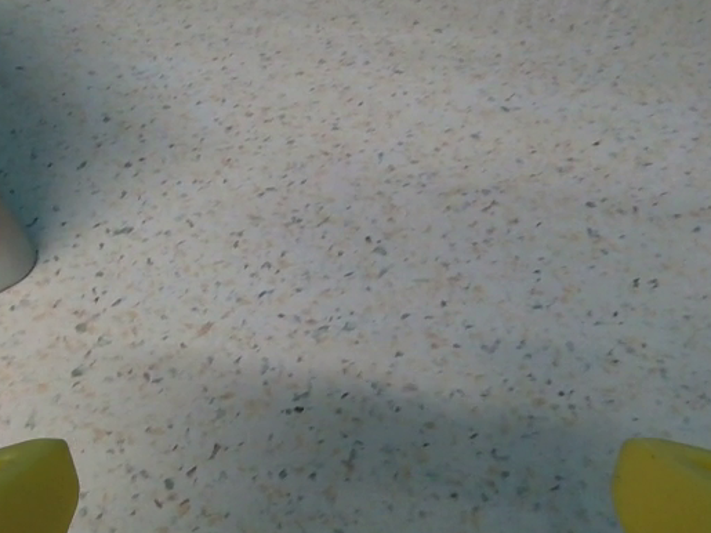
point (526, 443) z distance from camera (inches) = 7
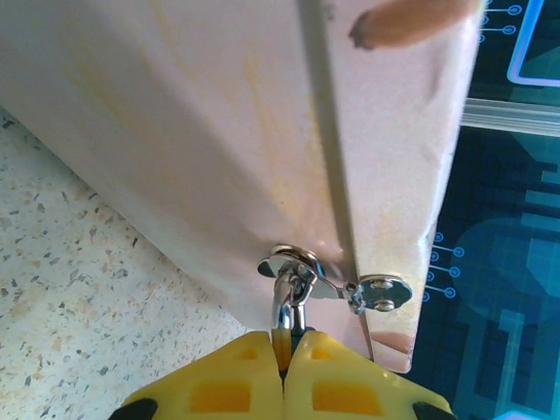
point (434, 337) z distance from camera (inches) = 26
